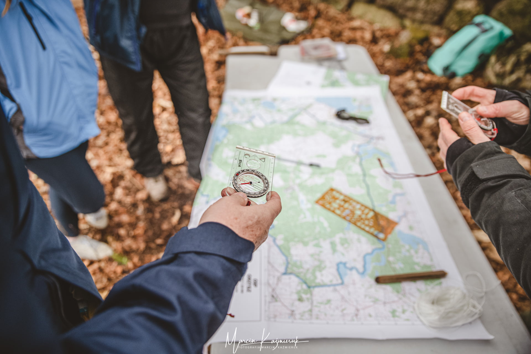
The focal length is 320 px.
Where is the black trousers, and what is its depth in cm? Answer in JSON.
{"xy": [181, 90], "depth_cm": 155.0}
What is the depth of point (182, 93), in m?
1.556
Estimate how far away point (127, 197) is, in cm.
192.3
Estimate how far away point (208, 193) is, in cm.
113.8
